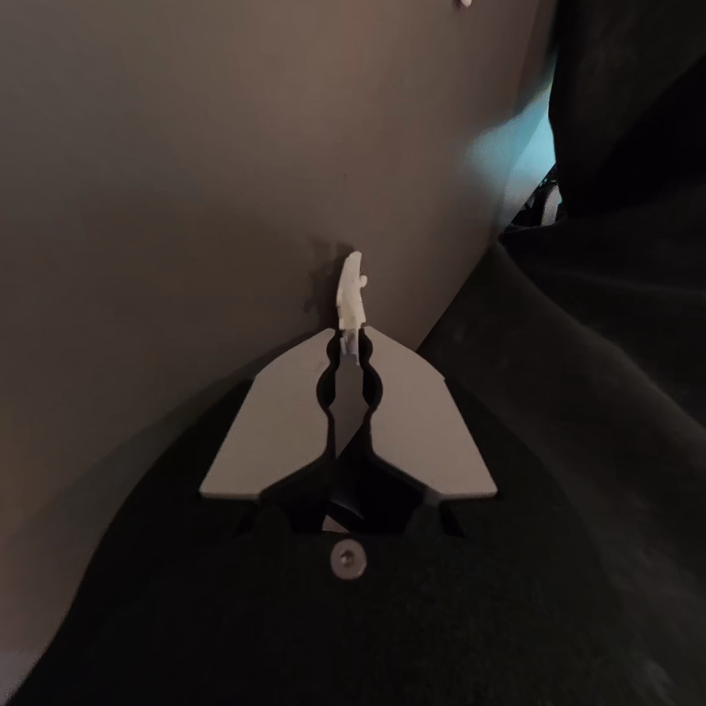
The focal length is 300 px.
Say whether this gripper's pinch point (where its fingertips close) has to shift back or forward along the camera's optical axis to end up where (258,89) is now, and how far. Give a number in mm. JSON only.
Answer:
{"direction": "back", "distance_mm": 67}

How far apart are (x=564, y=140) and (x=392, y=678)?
35.6 centimetres

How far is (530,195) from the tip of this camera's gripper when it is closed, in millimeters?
382

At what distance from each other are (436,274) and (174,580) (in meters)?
0.224

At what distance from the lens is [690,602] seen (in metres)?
0.149

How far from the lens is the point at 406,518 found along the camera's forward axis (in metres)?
0.071

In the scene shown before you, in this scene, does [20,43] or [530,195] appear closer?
[20,43]

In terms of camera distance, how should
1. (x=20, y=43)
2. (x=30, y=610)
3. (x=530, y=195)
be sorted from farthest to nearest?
(x=530, y=195), (x=30, y=610), (x=20, y=43)

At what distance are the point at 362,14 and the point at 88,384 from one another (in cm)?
13.2

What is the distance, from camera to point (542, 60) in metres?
0.228

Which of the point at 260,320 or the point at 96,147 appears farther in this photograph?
the point at 260,320

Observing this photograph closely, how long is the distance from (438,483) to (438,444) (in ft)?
0.035

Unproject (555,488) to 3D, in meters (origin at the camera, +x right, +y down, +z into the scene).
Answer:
(0.043, 0.029, 0.064)

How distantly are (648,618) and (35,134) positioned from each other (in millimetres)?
286

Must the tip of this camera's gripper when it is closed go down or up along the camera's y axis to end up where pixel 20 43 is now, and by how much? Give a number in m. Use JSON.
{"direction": "up", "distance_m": 0.038}

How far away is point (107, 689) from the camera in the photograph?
3.7cm

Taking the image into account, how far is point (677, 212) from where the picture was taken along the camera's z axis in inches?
9.11

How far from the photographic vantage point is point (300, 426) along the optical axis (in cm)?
7.8

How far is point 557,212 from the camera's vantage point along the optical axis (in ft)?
1.273

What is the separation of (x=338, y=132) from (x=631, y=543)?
0.823ft

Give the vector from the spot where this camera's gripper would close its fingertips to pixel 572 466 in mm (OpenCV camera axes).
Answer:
(145, 84, 50)

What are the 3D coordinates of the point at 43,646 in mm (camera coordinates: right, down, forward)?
(-91, 86, 87)

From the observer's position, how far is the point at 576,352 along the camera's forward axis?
0.223 m

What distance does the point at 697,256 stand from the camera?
0.221 metres

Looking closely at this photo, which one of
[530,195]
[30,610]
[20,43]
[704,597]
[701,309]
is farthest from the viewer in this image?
[530,195]

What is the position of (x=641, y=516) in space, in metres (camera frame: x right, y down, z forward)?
(0.165, 0.093, 0.169)

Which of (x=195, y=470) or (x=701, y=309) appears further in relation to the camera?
(x=701, y=309)
